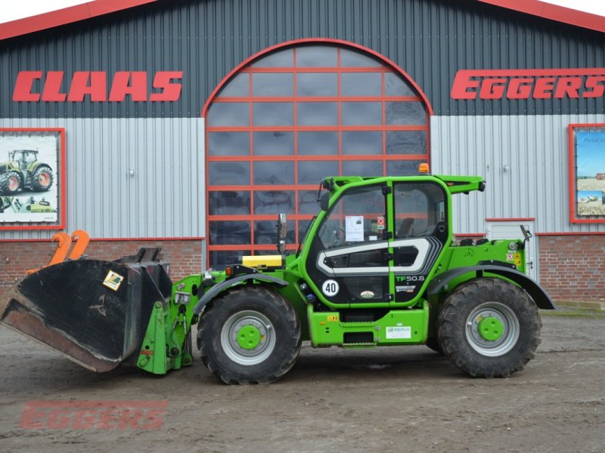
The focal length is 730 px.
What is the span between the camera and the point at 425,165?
8.98 m

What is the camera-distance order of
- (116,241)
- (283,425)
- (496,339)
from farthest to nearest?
(116,241)
(496,339)
(283,425)

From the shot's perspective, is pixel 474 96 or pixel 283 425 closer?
pixel 283 425

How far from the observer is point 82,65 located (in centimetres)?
1869

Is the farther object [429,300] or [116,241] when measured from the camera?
[116,241]

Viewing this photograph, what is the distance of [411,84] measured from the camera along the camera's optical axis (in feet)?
62.2

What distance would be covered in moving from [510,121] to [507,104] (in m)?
0.44

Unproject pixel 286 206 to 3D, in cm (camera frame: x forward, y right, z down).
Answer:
(1891, -42, -52)

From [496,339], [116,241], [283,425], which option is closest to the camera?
[283,425]

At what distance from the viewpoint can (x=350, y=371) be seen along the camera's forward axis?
9.38m

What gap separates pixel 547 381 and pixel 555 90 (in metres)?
12.3

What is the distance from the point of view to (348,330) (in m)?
8.50

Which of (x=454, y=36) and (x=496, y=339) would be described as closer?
(x=496, y=339)

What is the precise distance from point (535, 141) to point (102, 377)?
13539mm

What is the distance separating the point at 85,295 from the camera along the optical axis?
8.04m

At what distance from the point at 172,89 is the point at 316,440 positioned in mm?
14086

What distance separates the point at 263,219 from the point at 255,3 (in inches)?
222

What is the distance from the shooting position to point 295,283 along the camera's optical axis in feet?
28.8

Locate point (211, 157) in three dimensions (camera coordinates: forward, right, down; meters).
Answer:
(18.91, -2.36, -1.79)

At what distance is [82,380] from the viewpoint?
8961mm

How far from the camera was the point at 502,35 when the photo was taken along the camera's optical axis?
1903 centimetres

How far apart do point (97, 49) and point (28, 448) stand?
48.0 feet

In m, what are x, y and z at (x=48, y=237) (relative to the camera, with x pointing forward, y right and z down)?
(18.36, -6.41, 0.28)
